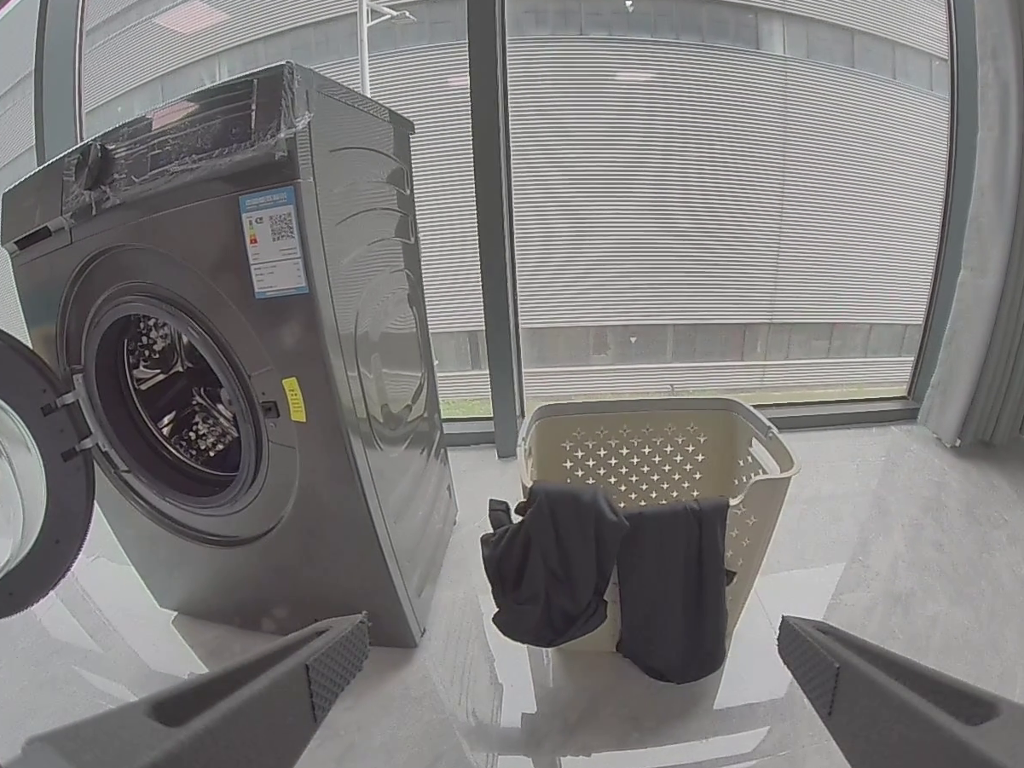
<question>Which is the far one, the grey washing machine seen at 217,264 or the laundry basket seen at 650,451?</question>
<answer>The laundry basket.</answer>
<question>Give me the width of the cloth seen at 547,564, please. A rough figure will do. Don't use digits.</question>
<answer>Sixteen centimetres.</answer>
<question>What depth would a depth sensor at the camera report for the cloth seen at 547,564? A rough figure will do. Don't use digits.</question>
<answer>Fifty centimetres.</answer>
